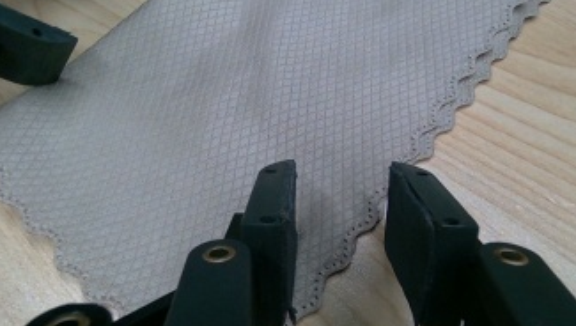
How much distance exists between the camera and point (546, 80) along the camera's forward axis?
0.439ft

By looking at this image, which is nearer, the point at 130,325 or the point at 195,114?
the point at 130,325

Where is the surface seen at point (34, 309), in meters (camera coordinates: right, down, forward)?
(-0.070, 0.040, 0.107)

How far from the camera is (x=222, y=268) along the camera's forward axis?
6.5cm

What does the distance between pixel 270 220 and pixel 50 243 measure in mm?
81

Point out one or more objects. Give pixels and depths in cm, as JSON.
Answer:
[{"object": "cloth", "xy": [273, 84], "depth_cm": 13.9}]

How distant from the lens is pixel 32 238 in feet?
0.387

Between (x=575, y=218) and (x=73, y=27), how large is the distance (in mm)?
195

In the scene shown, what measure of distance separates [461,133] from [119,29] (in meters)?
0.134

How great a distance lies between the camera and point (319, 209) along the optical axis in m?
0.115

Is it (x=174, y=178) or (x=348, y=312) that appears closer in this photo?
(x=348, y=312)

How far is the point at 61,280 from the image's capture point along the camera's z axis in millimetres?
111

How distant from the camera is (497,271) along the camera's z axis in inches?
2.41

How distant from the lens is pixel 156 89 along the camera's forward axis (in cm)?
14.3

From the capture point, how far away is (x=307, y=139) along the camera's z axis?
5.03 inches

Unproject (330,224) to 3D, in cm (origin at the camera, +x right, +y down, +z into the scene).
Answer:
(1.3, 1.8, 11.3)

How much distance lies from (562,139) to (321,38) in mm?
92

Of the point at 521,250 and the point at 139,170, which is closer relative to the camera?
the point at 521,250
